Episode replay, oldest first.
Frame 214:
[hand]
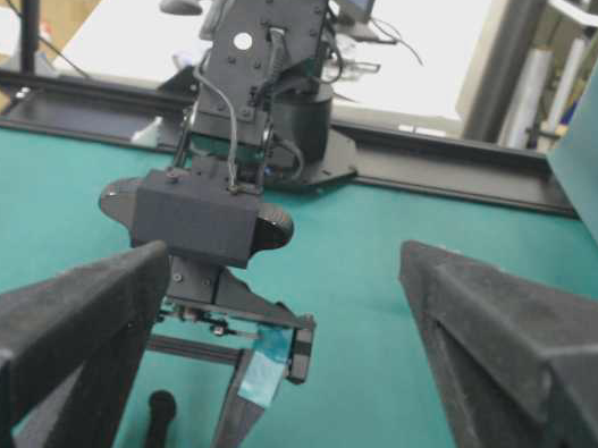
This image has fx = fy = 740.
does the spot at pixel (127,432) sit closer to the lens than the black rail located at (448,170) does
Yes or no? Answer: Yes
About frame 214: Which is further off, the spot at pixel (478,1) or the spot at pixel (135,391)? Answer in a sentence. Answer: That's the spot at pixel (478,1).
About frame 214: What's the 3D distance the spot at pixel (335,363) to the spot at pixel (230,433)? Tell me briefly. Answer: roughly 20.0 centimetres
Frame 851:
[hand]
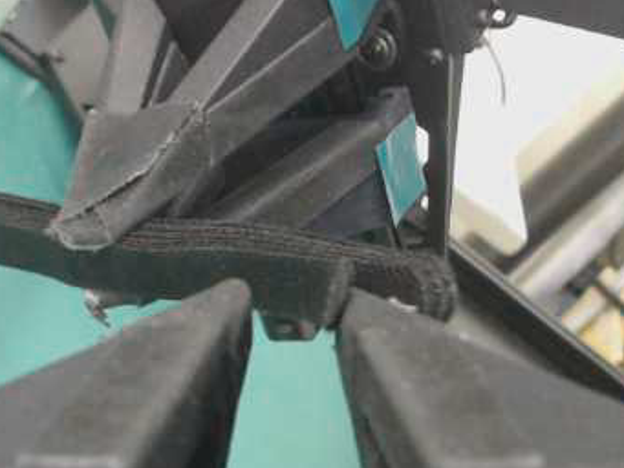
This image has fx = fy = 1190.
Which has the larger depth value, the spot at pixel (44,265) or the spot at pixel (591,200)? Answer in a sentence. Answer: The spot at pixel (591,200) is the farther one.
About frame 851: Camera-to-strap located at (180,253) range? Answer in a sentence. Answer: The camera is 17.0 centimetres from the strap located at (180,253).
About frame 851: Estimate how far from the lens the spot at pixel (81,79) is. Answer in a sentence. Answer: It's about 67.4 centimetres away.
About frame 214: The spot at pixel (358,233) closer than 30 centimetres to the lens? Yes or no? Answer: No
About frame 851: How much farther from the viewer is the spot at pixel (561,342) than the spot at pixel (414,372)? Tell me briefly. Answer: Around 76.7 centimetres, I think.
